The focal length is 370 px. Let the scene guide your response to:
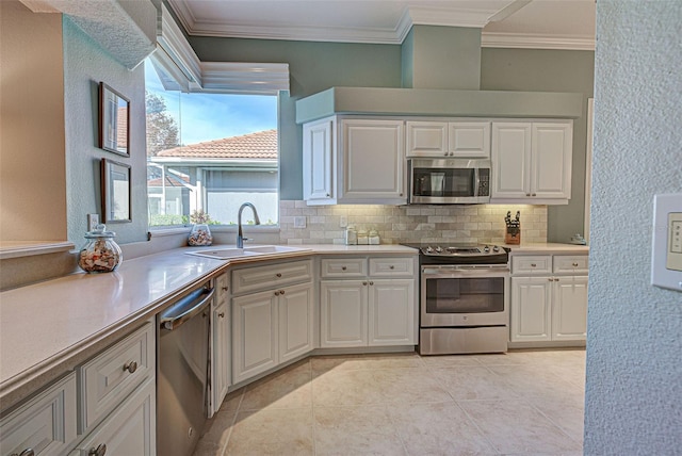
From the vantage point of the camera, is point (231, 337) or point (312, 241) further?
point (312, 241)

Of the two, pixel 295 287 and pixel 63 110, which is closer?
pixel 63 110

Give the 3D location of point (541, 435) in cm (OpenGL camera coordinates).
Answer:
(112, -116, -204)

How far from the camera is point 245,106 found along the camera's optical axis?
3.59 meters

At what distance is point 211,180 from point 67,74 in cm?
178

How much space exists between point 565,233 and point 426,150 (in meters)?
1.89

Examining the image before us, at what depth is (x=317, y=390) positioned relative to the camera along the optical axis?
99.3 inches

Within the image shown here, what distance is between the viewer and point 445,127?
3305mm

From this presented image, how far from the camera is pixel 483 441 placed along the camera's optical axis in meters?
1.98

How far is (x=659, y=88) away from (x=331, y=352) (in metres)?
2.94

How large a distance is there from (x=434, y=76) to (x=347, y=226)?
63.9 inches

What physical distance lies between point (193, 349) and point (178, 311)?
31 centimetres

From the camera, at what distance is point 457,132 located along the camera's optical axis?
3322 mm

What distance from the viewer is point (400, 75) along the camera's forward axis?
3.70 m

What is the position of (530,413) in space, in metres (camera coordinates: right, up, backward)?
(1.16, -1.14, -2.25)

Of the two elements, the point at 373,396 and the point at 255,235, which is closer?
the point at 373,396

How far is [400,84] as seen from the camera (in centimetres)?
370

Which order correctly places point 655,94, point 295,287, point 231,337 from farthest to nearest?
1. point 295,287
2. point 231,337
3. point 655,94

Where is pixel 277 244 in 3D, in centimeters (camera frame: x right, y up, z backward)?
(-62, -16, -357)

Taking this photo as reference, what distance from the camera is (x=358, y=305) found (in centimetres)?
309

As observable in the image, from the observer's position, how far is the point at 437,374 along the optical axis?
2.78 m

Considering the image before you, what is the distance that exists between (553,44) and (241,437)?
4491 mm

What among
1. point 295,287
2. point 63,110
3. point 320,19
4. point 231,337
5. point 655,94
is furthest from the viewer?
point 320,19
